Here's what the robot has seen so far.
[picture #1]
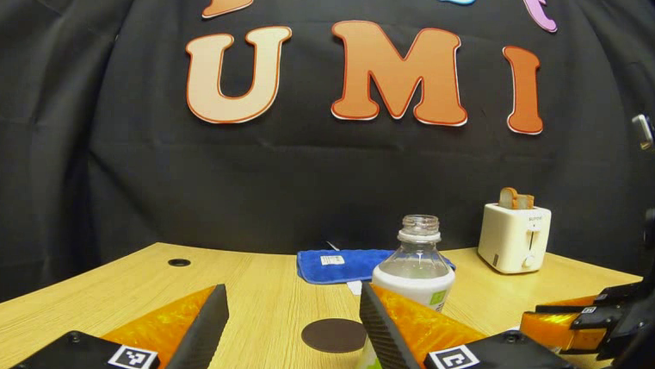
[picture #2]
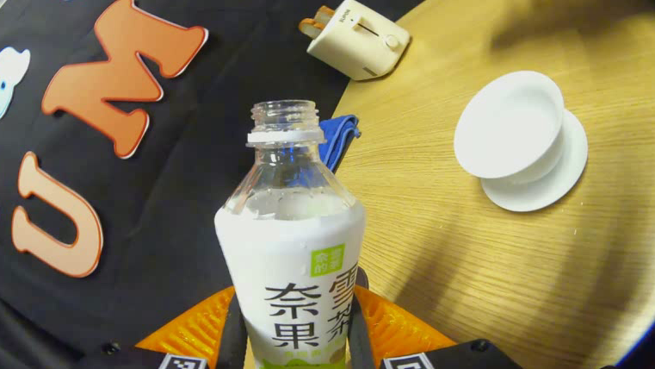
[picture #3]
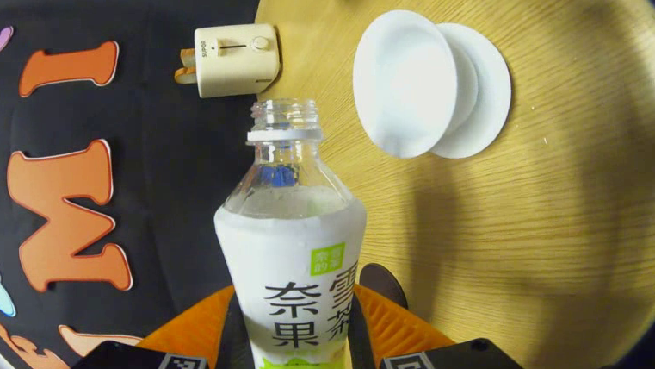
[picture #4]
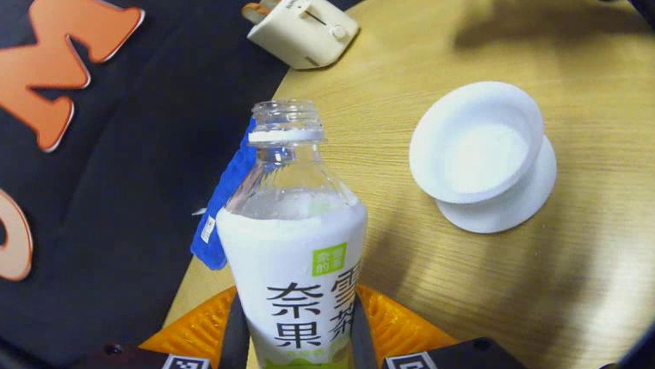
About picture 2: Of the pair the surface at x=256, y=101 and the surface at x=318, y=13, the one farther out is the surface at x=256, y=101.
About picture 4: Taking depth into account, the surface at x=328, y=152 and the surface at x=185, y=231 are 39.5 centimetres apart.
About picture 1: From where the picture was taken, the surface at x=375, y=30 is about 62.8 centimetres away.
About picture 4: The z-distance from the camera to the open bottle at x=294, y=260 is 8.3 centimetres.
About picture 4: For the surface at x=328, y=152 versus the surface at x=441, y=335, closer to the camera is the surface at x=441, y=335.
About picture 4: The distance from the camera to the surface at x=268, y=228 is 8.2 centimetres.
